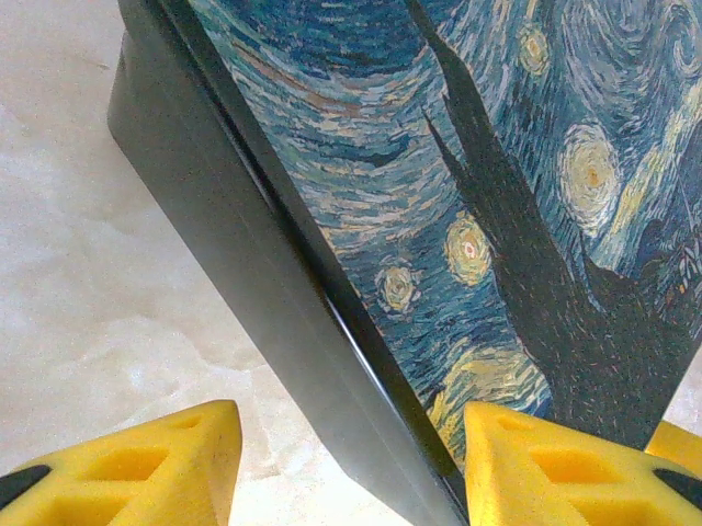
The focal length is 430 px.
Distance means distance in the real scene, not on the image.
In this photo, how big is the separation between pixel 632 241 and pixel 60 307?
18.1 centimetres

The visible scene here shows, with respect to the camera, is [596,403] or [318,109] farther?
[596,403]

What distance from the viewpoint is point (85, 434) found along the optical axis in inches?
5.07

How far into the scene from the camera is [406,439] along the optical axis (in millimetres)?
91

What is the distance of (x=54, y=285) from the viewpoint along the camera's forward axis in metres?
0.124

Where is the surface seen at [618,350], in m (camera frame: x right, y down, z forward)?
(0.086, 0.026, 0.133)

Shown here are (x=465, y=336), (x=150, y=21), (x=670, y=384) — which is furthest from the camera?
(x=670, y=384)

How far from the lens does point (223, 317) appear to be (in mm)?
151

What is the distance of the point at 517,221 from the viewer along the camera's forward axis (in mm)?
109

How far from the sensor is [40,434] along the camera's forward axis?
0.123m

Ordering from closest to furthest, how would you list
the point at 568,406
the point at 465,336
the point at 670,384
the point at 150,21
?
1. the point at 150,21
2. the point at 465,336
3. the point at 568,406
4. the point at 670,384

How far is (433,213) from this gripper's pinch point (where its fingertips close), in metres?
0.050

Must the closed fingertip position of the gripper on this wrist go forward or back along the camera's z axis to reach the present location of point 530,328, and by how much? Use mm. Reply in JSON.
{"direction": "forward", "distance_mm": 17}

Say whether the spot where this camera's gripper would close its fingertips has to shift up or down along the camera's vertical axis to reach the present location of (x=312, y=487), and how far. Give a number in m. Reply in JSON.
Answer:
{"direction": "down", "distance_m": 0.053}

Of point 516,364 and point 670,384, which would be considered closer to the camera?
point 516,364

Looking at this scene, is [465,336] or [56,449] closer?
[465,336]

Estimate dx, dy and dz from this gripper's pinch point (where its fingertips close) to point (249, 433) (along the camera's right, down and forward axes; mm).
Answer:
(-35, 26, 62)

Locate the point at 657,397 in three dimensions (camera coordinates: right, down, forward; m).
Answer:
(0.106, 0.044, 0.144)

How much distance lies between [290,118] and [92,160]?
8.4 cm

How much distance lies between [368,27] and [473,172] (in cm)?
3.9

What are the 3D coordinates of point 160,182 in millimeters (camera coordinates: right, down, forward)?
(-54, -25, 126)

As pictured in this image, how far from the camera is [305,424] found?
0.168 meters

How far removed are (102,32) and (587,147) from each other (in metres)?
0.152

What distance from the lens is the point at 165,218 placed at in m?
0.140

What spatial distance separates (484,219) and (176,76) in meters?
0.072

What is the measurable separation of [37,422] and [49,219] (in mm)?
59

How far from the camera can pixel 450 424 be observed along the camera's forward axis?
9.3 cm
